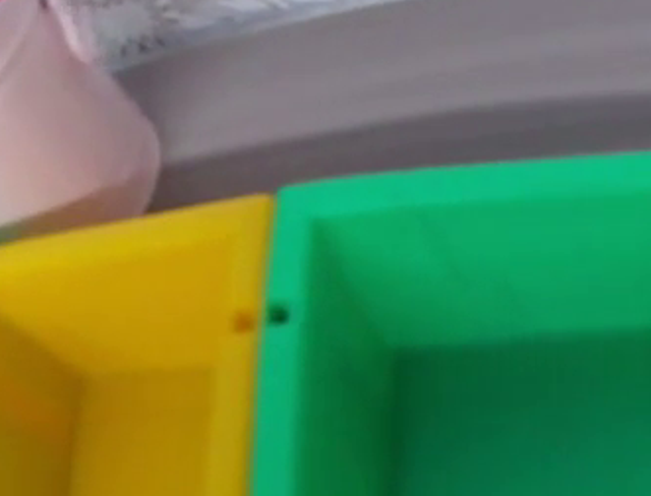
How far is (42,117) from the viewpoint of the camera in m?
0.272

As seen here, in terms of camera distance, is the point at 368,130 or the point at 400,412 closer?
the point at 400,412

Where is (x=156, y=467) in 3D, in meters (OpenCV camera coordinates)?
(-0.059, 0.071, 0.265)

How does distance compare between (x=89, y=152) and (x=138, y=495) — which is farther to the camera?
(x=89, y=152)

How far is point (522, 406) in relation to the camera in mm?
234

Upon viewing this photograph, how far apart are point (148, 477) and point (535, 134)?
0.178 m

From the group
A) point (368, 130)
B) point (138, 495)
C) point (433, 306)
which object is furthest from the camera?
point (368, 130)

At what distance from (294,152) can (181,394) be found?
10.1 cm

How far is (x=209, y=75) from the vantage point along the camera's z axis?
0.358m

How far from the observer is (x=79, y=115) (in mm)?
288

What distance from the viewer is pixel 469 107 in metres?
0.301

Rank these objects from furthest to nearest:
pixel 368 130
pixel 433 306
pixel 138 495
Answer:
pixel 368 130 → pixel 138 495 → pixel 433 306

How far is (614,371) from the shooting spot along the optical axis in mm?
229

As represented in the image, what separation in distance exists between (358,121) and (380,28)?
0.050 metres

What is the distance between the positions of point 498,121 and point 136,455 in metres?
0.173

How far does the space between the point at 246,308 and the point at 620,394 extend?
0.112 meters

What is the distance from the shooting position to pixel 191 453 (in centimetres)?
26.4

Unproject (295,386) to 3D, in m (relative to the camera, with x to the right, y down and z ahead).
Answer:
(-0.007, 0.029, 0.176)

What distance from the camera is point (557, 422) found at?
22.8 cm

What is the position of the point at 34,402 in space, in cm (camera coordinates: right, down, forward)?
(-10.1, 4.8, 26.3)

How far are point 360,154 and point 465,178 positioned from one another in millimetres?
119

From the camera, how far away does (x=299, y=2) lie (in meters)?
0.387

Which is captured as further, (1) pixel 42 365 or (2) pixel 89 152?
(2) pixel 89 152
